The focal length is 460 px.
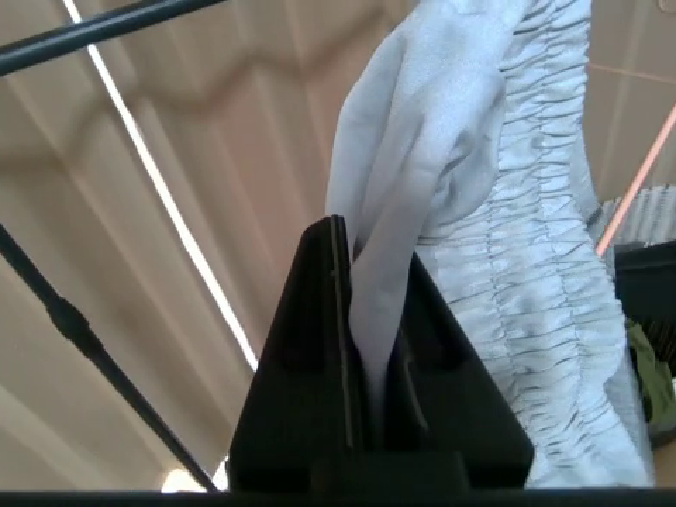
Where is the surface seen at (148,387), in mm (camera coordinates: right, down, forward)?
(-382, 270, 909)

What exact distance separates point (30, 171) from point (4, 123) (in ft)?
0.227

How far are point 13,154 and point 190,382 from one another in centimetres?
60.3

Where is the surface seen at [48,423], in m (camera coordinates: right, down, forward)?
(-0.538, 0.316, 0.827)

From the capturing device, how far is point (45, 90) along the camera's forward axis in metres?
0.535

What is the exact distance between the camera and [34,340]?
29.29 inches

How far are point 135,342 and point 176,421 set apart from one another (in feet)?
0.854

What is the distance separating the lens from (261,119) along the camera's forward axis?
68.5 cm

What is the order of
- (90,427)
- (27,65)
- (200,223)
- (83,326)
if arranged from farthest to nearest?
(90,427) > (200,223) > (83,326) > (27,65)

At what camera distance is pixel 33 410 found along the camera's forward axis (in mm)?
790

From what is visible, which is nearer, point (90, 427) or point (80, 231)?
point (80, 231)

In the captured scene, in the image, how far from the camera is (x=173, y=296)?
831 mm

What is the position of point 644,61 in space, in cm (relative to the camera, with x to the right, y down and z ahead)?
(61.7, -38.9, 94.9)

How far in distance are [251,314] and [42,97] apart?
502mm

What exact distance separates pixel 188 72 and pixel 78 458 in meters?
0.807

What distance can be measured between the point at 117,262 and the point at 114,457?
50.3cm

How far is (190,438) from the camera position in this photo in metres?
1.061

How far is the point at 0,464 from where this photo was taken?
2.866ft

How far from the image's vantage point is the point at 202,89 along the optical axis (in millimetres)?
642

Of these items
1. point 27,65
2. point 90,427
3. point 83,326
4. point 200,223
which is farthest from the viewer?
point 90,427

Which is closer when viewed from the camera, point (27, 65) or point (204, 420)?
point (27, 65)

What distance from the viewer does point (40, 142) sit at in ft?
1.960

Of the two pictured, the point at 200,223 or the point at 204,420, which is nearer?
the point at 200,223
